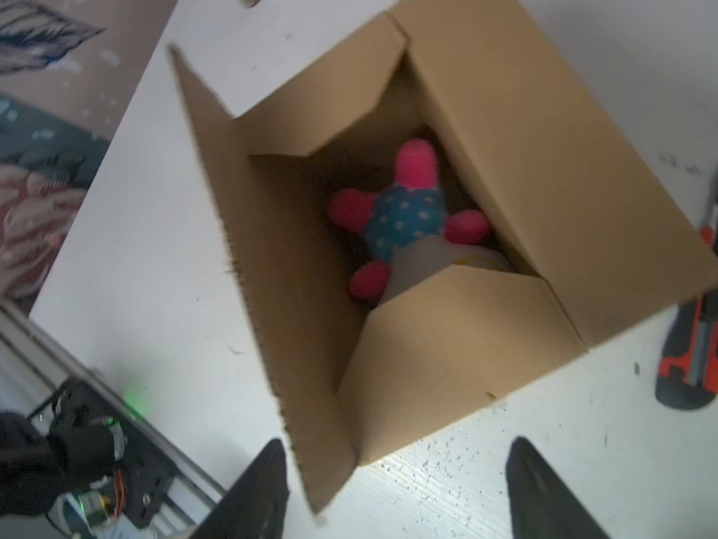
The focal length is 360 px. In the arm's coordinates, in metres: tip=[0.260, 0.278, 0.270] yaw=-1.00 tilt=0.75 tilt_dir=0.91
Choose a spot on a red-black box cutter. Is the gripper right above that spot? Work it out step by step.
Red-black box cutter: at (703, 317)
Where the gripper would land: (451, 398)
Offset right in the image ≈ 0.178 m
Offset up in the image ≈ 0.041 m
Image right, in the arm's axes = (cos(yaw), sin(yaw)) = (cos(-1.00), sin(-1.00)) = (0.540, -0.841)
Image up, in the arm's axes = (-sin(yaw), cos(yaw)) = (0.841, 0.540)
Move = offset right × image right + offset up × image up = 0.178 × (0.540, -0.841) + 0.041 × (0.841, 0.540) = (0.131, -0.128) m
Goal = tip + move = (0.260, 0.278) + (0.131, -0.128) = (0.391, 0.150) m
Distance to move = √(0.131² + (-0.128)²) = 0.183 m
Lined up (within 0.02 m)? 0.183 ≥ 0.02, so no
